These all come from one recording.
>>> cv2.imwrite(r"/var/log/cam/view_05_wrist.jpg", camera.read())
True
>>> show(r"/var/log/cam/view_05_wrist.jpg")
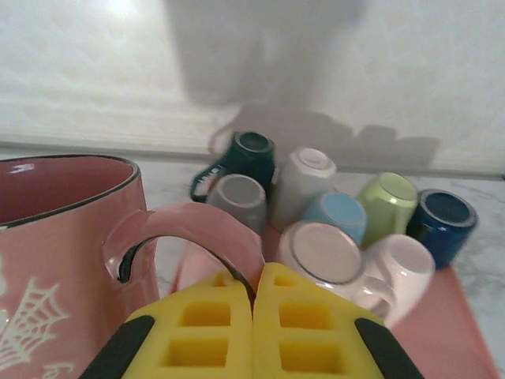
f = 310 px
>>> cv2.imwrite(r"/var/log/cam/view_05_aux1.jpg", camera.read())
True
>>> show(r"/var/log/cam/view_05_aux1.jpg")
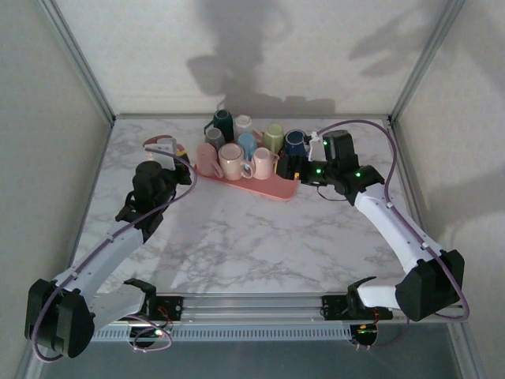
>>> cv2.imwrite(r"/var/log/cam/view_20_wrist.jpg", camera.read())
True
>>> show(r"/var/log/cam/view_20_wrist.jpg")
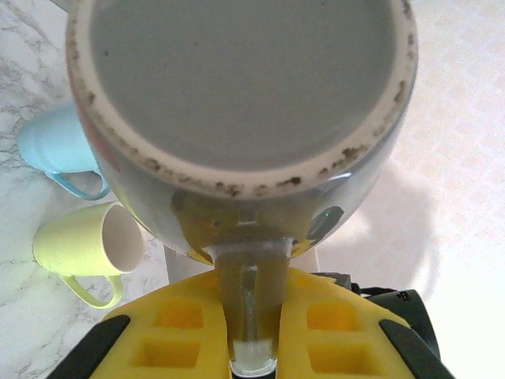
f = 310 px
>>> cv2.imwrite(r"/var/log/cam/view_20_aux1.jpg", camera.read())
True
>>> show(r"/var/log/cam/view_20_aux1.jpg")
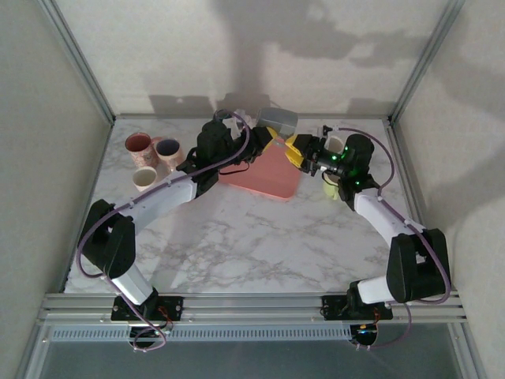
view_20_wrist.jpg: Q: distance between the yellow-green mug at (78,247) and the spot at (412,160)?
56.8 centimetres
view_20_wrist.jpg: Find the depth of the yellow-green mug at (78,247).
32.3 centimetres
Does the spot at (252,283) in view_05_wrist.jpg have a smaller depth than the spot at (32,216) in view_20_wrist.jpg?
yes
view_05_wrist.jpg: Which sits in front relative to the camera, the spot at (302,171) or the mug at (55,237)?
the mug at (55,237)
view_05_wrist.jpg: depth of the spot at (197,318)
7.2 centimetres
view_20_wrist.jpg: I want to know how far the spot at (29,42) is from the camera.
39.0 centimetres
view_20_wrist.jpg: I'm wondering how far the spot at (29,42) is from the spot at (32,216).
22.4 centimetres
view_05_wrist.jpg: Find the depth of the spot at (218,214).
8.3 centimetres
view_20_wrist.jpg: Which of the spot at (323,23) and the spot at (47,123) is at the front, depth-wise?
the spot at (323,23)
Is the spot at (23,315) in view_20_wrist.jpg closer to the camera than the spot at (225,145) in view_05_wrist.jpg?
yes
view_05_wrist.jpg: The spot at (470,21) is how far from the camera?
47.2 centimetres
